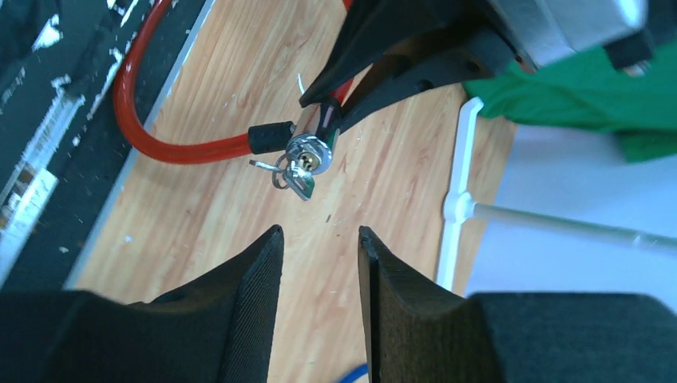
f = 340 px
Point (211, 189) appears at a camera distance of 11.4 inches.
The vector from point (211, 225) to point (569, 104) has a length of 23.9 inches.
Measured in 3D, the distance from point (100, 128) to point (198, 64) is 3.3 inches.
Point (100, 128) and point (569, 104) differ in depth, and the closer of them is point (100, 128).
